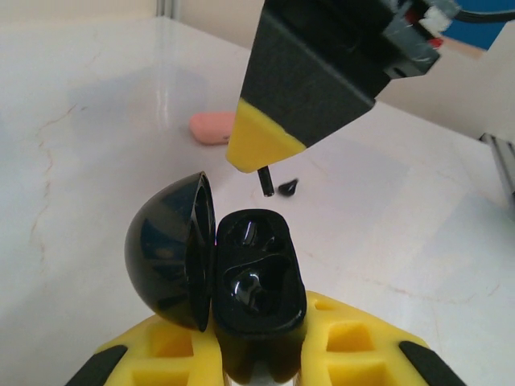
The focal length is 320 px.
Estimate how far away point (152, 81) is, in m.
0.428
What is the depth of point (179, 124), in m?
0.360
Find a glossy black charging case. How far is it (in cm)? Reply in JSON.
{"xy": [245, 273], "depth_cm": 7.6}
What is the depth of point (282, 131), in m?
0.132
